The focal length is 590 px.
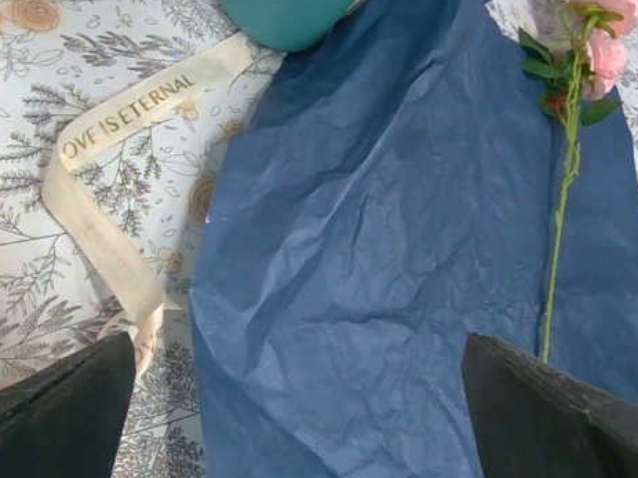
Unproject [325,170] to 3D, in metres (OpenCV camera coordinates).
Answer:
(0.004, -0.043, 0.380)

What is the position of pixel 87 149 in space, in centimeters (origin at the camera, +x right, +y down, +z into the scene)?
(-14.0, -5.4, 35.7)

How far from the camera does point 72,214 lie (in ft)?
1.087

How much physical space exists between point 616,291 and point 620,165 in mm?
155

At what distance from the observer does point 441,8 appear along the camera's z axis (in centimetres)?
40.7

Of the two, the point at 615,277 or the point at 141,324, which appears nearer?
the point at 141,324

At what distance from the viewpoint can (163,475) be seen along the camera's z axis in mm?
327

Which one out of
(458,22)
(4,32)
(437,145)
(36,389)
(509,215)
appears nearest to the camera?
(36,389)

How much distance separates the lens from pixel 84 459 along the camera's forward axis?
0.113 meters

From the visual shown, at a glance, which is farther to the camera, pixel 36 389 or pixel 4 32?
pixel 4 32

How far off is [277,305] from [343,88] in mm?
148

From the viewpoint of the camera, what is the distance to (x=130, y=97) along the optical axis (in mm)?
381

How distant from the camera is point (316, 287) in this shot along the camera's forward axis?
40.4cm

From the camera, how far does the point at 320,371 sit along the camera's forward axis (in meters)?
0.395

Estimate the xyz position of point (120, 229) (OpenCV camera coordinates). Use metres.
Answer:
(-0.113, -0.005, 0.335)

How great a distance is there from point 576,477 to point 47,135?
0.344 m

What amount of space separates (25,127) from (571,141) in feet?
1.602

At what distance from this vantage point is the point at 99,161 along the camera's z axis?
36.1 cm

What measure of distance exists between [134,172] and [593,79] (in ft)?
1.582

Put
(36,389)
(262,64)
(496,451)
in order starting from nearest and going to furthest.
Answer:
(36,389) < (496,451) < (262,64)

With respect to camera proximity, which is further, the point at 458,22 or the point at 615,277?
the point at 615,277

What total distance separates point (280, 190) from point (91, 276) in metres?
0.124

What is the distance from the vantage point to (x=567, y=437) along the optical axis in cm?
8.9
